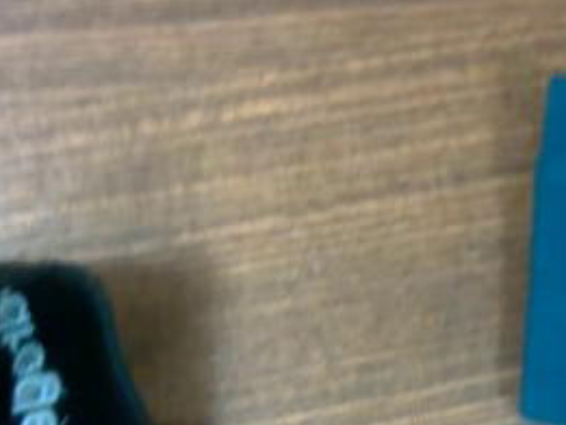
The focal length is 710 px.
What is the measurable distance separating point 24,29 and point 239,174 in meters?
0.060

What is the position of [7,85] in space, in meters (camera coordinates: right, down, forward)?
(-0.061, -0.028, 0.175)

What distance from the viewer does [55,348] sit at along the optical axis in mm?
147

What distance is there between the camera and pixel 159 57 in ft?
0.572

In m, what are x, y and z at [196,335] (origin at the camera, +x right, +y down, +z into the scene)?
(-0.018, 0.027, 0.159)

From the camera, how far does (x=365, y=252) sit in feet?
0.529

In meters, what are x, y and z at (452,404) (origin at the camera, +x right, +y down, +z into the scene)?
(0.038, 0.043, 0.152)

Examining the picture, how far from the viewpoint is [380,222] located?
0.163 metres

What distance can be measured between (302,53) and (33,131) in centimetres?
6.4

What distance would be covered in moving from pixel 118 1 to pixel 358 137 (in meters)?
0.065

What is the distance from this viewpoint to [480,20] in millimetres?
173

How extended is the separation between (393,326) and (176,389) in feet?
0.163

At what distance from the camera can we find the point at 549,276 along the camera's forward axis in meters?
0.149

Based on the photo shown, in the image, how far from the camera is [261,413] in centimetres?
15.5

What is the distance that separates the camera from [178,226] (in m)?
0.165

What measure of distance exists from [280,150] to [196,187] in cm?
2.1

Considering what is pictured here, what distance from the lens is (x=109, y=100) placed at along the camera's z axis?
17.3 centimetres

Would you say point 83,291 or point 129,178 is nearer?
point 83,291

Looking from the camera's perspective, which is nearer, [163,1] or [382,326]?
[382,326]

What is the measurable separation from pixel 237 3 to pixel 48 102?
49 millimetres
